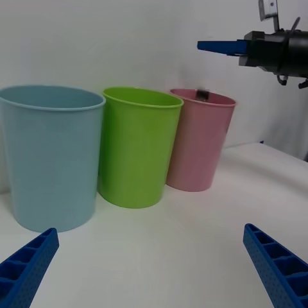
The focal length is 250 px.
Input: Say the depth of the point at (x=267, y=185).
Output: 70.2cm.
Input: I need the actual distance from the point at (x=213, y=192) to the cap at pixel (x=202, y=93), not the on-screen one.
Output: 24.8cm.
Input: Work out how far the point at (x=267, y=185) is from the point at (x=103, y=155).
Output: 46.8cm.
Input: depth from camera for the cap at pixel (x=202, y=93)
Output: 63.1cm.
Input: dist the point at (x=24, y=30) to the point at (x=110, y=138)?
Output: 24.0cm.
